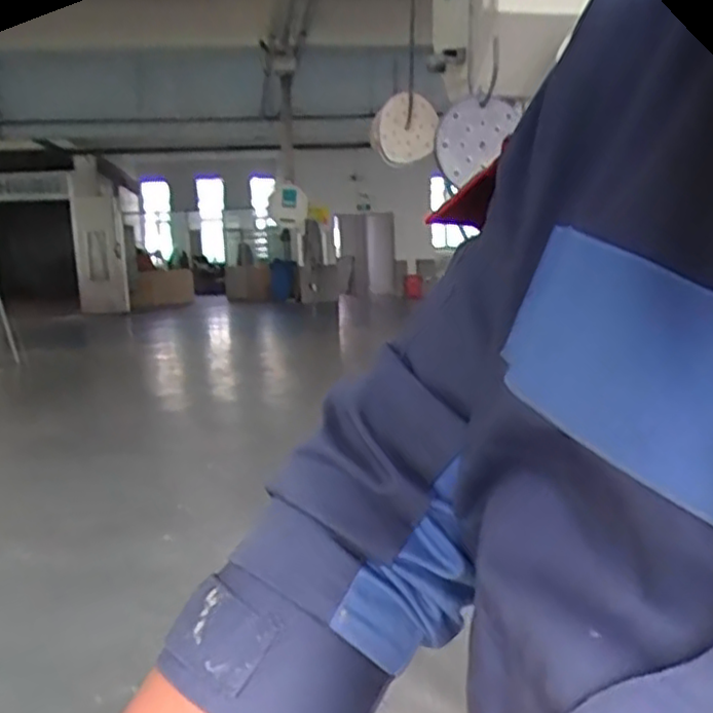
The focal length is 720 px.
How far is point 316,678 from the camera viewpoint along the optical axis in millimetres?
285

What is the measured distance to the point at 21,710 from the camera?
1852 mm

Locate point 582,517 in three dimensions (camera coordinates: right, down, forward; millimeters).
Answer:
(69, 50, 221)

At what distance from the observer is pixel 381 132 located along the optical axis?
54.64 inches

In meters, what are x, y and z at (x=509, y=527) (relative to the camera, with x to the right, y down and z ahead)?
(0.050, 0.056, 0.236)

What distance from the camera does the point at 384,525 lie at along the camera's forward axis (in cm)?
29.0

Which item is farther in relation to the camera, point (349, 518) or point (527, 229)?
point (349, 518)

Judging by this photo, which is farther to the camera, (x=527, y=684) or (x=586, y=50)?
(x=586, y=50)

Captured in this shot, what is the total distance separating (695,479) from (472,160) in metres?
0.920

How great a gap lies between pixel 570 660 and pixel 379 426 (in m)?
0.135

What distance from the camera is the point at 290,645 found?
28.3 centimetres

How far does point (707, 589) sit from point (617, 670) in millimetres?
31

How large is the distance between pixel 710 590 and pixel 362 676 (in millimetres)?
163

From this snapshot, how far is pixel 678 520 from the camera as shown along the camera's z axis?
184 mm

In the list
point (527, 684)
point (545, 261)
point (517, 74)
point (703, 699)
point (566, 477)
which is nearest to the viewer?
point (703, 699)

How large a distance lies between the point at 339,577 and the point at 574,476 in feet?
0.397

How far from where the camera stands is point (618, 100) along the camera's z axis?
22.4 centimetres

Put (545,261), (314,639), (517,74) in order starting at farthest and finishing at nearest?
(517,74)
(314,639)
(545,261)

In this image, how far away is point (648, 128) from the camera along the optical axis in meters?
0.207

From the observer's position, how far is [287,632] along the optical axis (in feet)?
0.936

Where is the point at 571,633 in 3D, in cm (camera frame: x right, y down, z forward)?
(5.8, 7.4, 19.2)

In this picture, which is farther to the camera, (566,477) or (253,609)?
(253,609)

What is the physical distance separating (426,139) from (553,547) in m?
1.317
